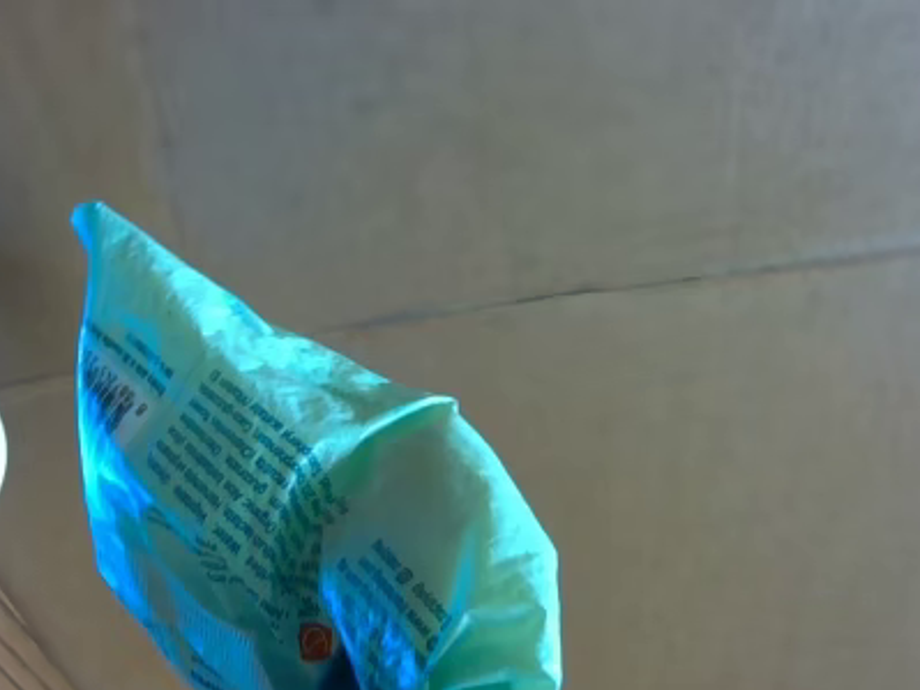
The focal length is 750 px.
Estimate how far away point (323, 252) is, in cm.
23.3
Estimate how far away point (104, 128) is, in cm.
21.5
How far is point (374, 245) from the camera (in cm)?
23.1
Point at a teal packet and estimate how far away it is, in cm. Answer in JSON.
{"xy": [317, 527], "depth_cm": 9.2}
